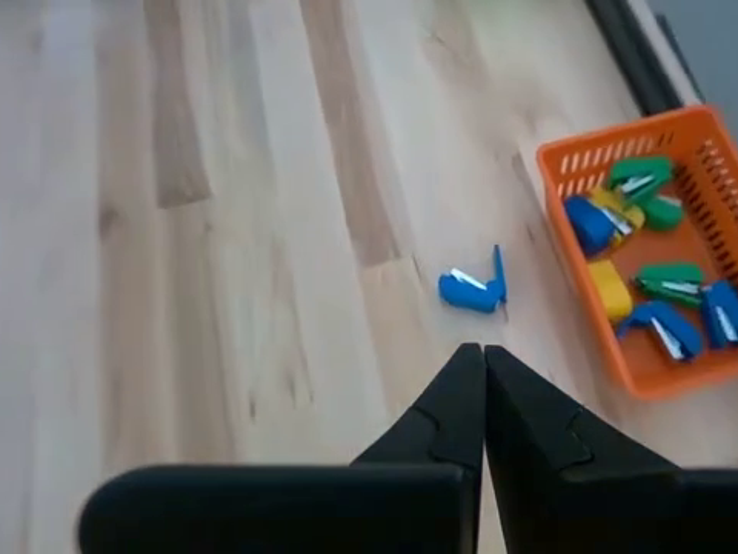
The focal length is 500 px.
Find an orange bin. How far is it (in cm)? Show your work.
Pixel: (731, 237)
Edges: (633, 121), (733, 375)
Apparent size = sqrt((733 - 633)^2 + (375 - 121)^2) = 273 px
Real size: about 15.2 cm
Distance from the camera = focal length * real size / apparent size = 500 * 15.2 / 273 = 27.8 cm
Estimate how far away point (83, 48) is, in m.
0.417
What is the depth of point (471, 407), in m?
0.075
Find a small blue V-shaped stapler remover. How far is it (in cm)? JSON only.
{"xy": [471, 294], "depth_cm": 30.9}
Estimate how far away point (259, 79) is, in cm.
39.5
